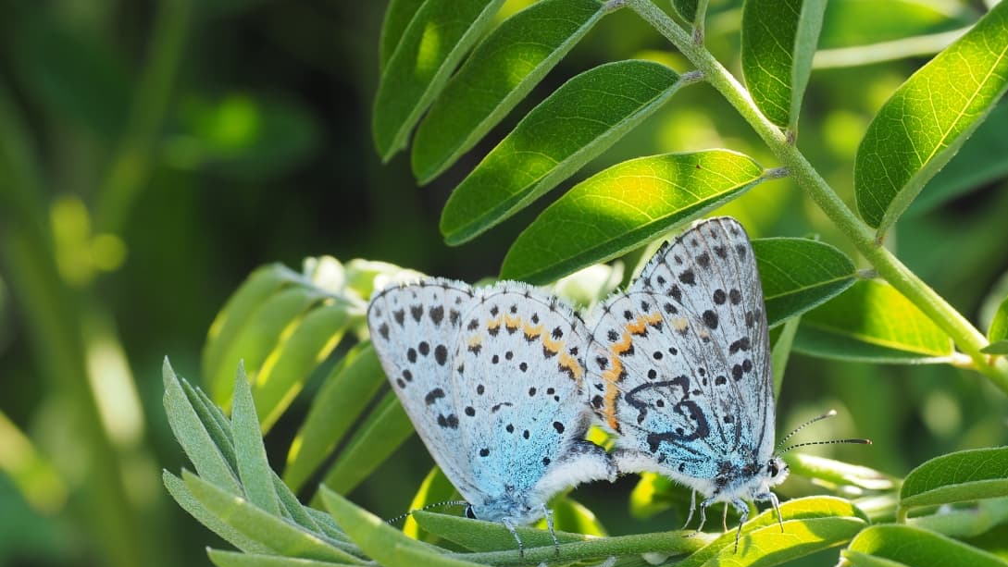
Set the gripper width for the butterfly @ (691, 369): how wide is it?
The real width of the butterfly @ (691, 369) is roughly 1.4 cm.
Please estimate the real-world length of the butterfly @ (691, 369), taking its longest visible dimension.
In real life, the butterfly @ (691, 369) is about 2.3 cm long.
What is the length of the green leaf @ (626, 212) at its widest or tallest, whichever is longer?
A ruler laid along the green leaf @ (626, 212) would read about 1.9 cm.
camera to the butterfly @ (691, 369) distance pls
From the viewpoint of this photo, the butterfly @ (691, 369) is 14.9 cm away.
